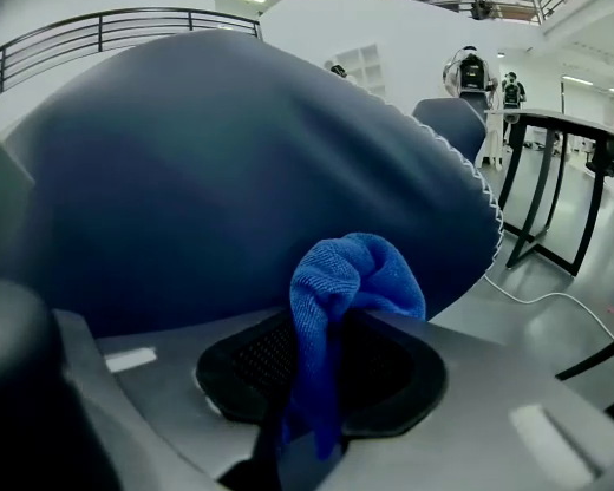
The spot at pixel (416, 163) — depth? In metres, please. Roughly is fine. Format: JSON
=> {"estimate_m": 0.09}
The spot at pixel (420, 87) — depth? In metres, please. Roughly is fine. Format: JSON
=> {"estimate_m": 1.60}
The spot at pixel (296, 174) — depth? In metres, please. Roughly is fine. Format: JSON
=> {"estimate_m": 0.09}
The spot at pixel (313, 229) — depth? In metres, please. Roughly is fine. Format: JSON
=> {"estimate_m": 0.10}
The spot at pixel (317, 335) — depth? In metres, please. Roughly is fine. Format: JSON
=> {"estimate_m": 0.09}
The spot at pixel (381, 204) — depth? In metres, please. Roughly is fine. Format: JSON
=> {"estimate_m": 0.10}
